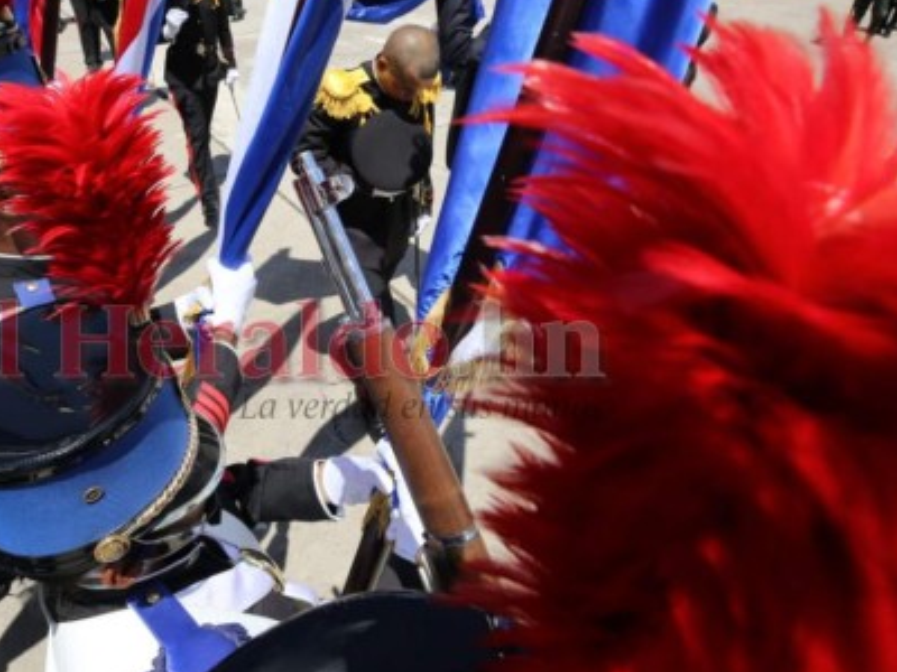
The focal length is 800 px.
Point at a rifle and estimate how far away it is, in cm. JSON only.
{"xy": [391, 408], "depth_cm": 126.3}
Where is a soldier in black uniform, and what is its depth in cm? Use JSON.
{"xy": [380, 148], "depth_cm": 269.6}
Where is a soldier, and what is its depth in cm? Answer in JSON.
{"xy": [198, 61], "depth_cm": 422.7}
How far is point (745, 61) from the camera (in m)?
0.77
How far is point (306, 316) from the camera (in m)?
3.74
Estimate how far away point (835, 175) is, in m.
0.72
